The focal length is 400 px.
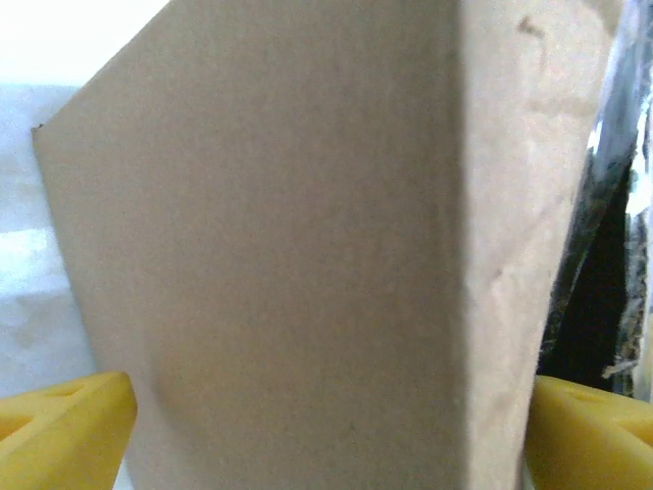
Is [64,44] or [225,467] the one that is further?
[64,44]

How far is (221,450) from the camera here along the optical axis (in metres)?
0.10

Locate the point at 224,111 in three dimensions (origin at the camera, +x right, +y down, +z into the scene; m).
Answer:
(-0.016, -0.024, 0.069)

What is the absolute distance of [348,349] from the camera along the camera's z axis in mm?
60

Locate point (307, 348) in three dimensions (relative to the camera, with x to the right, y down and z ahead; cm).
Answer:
(-0.2, 1.6, 6.6)

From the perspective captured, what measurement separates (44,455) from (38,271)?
0.339 feet

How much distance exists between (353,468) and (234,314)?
35 millimetres

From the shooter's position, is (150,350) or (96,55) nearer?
(150,350)

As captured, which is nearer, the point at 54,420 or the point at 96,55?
the point at 54,420

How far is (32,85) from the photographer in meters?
0.14

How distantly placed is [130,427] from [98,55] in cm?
13.8

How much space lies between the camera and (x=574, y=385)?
8.4cm

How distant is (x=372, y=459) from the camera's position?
62mm

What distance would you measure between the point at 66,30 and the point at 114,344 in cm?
11.7

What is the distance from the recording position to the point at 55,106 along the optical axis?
0.15 metres

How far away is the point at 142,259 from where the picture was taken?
105 mm

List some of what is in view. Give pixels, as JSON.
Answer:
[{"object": "cardboard panel", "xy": [306, 265]}]

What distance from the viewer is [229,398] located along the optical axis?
87mm
